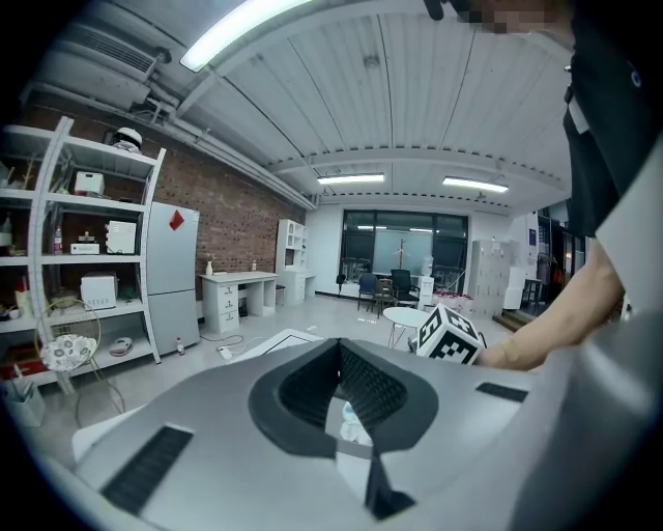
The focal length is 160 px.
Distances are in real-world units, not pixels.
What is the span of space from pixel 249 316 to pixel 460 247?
5191 mm

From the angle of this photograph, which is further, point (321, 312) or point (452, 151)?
point (321, 312)

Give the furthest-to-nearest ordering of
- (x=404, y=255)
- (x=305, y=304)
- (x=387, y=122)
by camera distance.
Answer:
(x=404, y=255) → (x=305, y=304) → (x=387, y=122)

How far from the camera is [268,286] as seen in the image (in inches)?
110.36

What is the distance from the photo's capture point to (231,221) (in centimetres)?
234.9

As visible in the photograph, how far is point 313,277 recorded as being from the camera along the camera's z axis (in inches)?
168.93

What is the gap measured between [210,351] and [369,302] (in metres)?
3.566

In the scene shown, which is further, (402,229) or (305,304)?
(402,229)

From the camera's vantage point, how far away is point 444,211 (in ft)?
11.465

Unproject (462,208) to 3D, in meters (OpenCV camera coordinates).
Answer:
(3.239, -1.401, 3.203)

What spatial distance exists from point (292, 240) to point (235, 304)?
82.61 inches

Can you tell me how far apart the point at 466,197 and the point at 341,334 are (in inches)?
166.14

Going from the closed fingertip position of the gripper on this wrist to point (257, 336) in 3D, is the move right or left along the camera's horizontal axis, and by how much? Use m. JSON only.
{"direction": "left", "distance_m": 1.073}

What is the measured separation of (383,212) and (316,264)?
246.7 cm

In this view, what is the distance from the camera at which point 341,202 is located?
13.828ft

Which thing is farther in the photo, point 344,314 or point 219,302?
point 344,314

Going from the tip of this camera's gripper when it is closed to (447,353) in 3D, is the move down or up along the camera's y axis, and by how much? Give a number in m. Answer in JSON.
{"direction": "down", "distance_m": 0.056}

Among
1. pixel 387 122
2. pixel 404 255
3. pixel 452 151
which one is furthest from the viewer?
pixel 404 255

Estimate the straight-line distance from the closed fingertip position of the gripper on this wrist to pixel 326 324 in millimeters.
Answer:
2704

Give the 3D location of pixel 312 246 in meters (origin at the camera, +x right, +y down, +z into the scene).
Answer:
(-0.659, -0.523, 4.528)

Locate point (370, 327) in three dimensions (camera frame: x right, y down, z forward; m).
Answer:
(0.624, 1.111, 2.605)

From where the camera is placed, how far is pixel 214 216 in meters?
2.039

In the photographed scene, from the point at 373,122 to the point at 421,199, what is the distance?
2.645m

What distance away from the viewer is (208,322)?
1866mm

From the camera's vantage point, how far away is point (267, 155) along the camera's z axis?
2371 millimetres

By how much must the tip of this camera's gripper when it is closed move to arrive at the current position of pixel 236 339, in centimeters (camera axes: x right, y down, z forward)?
(-129.5, 94.0, 163.2)

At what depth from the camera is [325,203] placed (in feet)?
14.380
